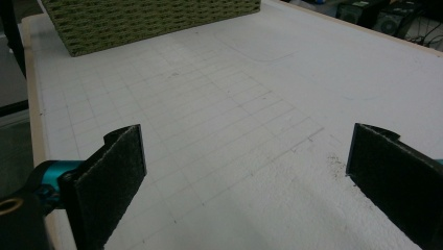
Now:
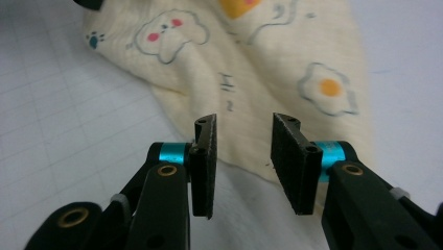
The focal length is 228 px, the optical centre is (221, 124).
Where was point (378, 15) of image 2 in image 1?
[360, 63]
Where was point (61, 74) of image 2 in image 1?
[141, 111]
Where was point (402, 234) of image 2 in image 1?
on the gripper
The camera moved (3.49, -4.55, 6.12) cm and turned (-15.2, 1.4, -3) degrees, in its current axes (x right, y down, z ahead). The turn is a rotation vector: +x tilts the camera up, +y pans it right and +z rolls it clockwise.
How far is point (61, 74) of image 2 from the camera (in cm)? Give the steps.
Same point in image 1: (141, 111)
Lens distortion: small
Corrected for the turn = (141, 111) rotated by (15.2, -1.4, 3) degrees = (133, 43)
Disparity in x = 133 − 61 = 72 px
Pixels from centre = 133 − 221 = -88 px
Depth = (focal length × move right − pixels from centre × move ahead) ÷ disparity = (228 × 3.49 − (-88) × 6.12) ÷ 72 = (795.72 − (-538.56)) ÷ 72 = 1334.28 ÷ 72 = 18.5 cm
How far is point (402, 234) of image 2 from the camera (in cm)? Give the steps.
Same point in image 1: it moves with the camera, so can't triangulate
Depth by eye ≈ 4.5 cm
